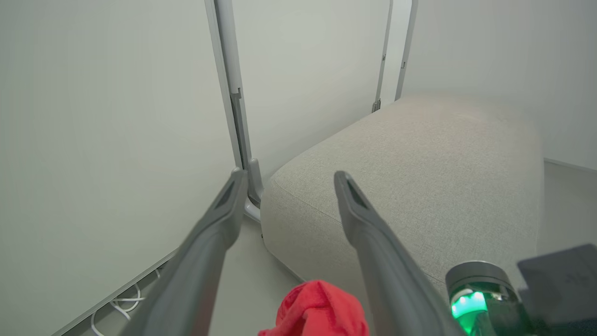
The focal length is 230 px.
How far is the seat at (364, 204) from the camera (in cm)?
56.0
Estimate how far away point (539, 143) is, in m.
0.720
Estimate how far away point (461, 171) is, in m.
0.510
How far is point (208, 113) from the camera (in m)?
0.654
